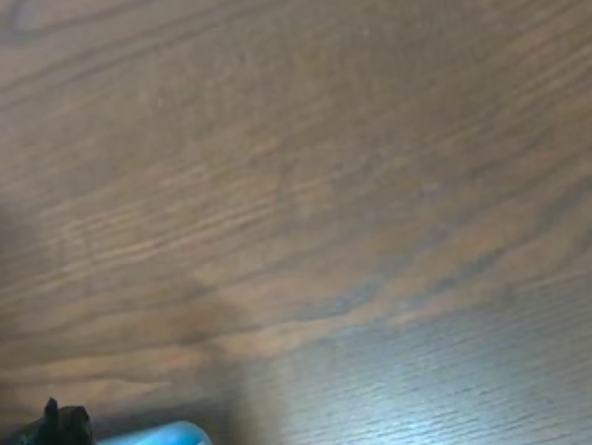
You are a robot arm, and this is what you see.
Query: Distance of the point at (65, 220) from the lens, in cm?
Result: Close to 40.7 centimetres.
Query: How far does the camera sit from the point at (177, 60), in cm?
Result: About 37.2 centimetres from the camera.
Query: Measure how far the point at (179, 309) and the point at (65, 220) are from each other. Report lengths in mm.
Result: Just about 98 millimetres.
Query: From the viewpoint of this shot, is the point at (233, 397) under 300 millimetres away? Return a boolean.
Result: False
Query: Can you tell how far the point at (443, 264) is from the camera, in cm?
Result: Maybe 31.2 centimetres.
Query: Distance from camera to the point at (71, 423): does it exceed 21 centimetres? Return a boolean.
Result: False
